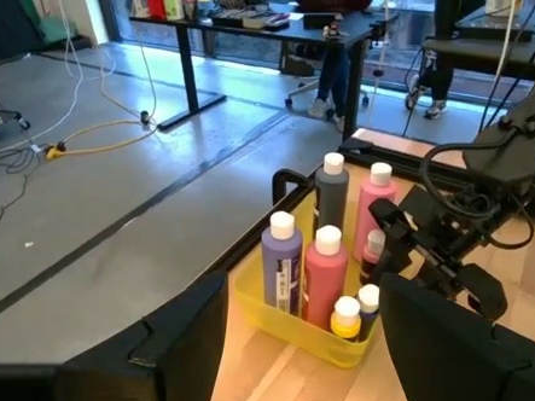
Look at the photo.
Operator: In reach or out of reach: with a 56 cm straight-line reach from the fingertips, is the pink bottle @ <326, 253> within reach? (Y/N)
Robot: Y
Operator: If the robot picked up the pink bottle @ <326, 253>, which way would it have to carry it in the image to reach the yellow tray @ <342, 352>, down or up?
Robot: Down
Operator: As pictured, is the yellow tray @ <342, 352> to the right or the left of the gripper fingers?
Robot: Right
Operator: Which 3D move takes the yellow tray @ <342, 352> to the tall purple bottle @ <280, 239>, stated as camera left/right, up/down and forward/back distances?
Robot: Left 7.2 cm, then up 13.1 cm, then forward 0.3 cm
